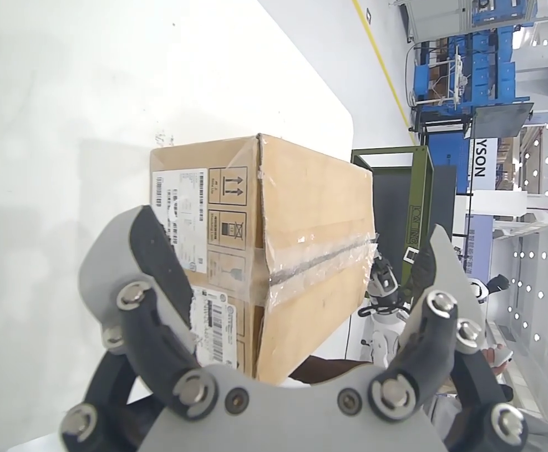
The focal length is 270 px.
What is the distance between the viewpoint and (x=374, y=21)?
2690 mm

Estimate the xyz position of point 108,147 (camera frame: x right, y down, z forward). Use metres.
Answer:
(-0.171, -0.081, 0.278)

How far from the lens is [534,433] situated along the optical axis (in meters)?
0.687

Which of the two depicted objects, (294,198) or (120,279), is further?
(294,198)

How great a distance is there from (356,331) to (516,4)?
5279mm

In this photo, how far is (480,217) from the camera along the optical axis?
17.848 ft

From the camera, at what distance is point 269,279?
0.226m

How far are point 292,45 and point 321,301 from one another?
489 mm

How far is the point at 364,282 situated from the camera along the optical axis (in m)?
0.458

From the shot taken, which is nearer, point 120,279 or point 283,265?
point 120,279

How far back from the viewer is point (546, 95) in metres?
4.128

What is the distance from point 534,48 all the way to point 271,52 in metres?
6.798

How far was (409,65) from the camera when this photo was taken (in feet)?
14.256

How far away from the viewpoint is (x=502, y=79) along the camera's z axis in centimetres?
420.0

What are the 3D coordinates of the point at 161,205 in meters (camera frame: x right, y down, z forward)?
(-0.125, -0.023, 0.300)

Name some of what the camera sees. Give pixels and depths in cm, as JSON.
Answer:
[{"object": "box", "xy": [310, 230], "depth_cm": 28.8}]

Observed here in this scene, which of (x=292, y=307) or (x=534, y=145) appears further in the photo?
(x=534, y=145)

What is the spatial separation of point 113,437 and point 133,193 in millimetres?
279
